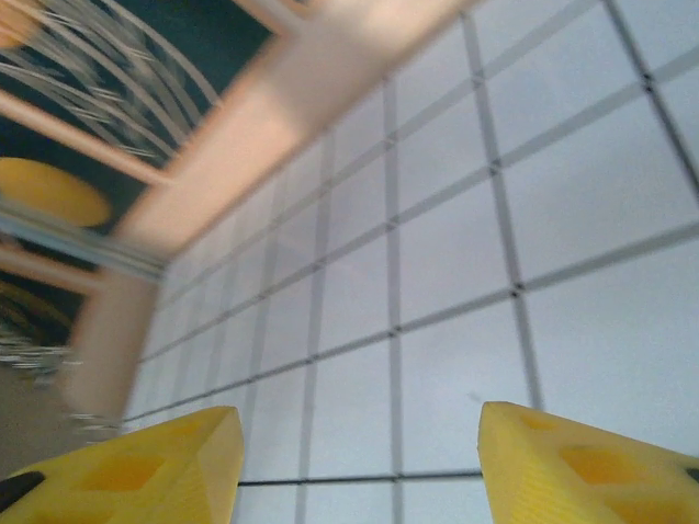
Point (x=213, y=190) is at a depth of 69.6 cm.
Point (x=576, y=191) is at a depth of 25.8 cm.
Point (x=624, y=352) is at a depth of 20.7 cm.
Point (x=545, y=248) is at a depth of 26.0 cm.
Point (x=53, y=49) is at a depth of 49.7 cm.
Point (x=149, y=45) is at a depth of 48.7 cm.
The camera's distance to point (x=246, y=128) comes out to 58.4 cm.
